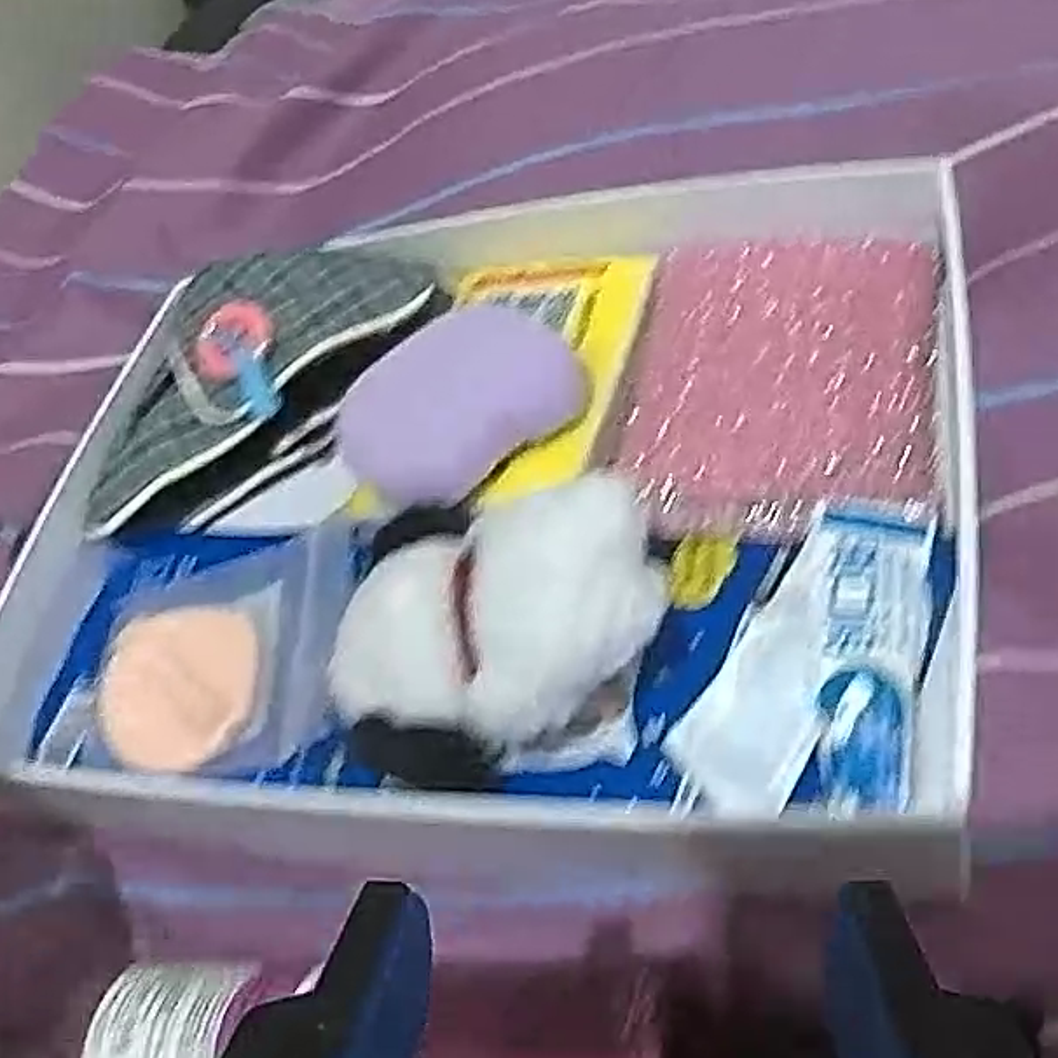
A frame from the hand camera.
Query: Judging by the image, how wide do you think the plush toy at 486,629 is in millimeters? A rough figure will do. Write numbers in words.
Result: Fifty-one millimetres.
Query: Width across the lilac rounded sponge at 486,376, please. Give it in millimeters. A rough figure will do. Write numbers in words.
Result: Sixty-two millimetres.
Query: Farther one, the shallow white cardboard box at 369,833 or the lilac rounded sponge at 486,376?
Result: The lilac rounded sponge.
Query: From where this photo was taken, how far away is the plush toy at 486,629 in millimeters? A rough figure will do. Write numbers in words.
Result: Two hundred fourteen millimetres.
